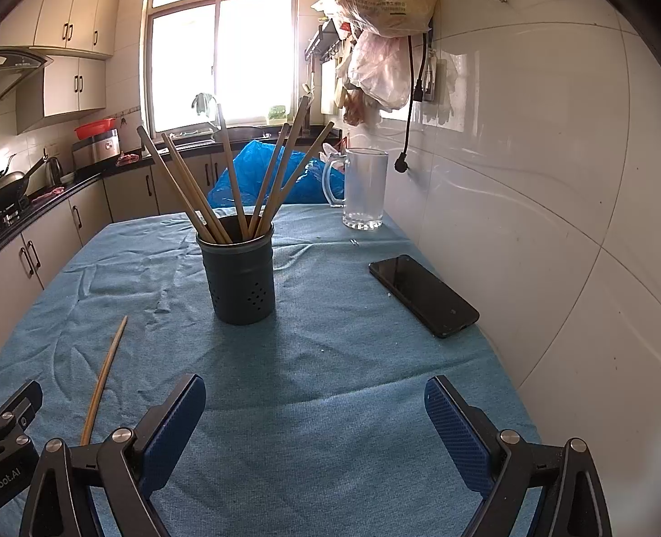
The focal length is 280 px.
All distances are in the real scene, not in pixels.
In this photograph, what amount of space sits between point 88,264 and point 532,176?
78.3 cm

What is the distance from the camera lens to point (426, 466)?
16.6 centimetres

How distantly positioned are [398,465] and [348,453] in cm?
4.1

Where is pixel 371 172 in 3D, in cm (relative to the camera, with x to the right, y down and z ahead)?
(7.5, -17.5, 48.1)

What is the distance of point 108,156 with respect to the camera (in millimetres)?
1159

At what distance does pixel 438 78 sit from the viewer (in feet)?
1.619

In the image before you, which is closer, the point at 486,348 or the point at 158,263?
the point at 486,348

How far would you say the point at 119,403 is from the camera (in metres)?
0.182

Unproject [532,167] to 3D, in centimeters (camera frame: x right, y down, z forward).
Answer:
(30.2, -16.0, 31.7)

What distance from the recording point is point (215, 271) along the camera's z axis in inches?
10.15

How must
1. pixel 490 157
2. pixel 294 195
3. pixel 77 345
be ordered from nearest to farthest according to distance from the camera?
pixel 77 345 < pixel 490 157 < pixel 294 195

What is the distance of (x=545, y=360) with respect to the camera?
30.4 cm

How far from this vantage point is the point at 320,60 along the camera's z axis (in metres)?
1.440

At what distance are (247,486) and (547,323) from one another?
1.368 ft

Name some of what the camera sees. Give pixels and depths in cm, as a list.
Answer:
- phone (424, 295): 34.8 cm

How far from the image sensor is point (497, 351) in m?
0.416

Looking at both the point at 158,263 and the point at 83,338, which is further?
the point at 158,263

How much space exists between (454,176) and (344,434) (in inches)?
20.83
